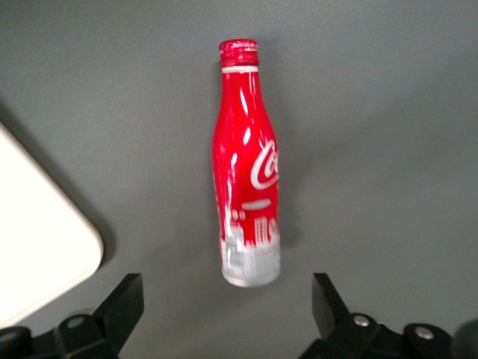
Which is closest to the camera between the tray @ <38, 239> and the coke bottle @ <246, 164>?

Should be the coke bottle.

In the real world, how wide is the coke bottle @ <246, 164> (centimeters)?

Maybe 4.7 centimeters.

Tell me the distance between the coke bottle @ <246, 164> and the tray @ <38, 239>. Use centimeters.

About 21.0 centimeters apart.

